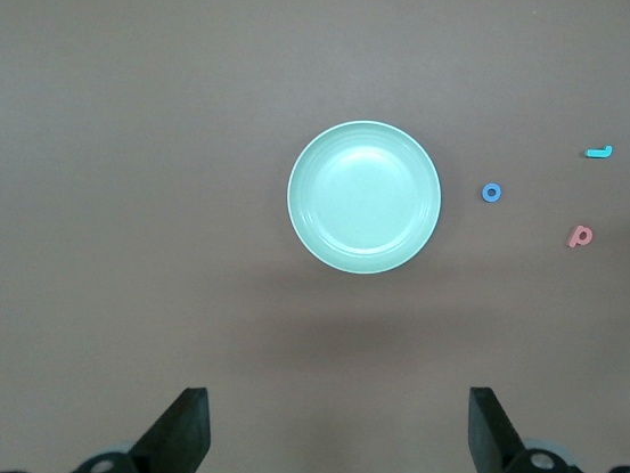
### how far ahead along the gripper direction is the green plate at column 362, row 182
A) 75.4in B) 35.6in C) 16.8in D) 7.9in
C)

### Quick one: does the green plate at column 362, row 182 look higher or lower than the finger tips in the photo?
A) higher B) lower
A)

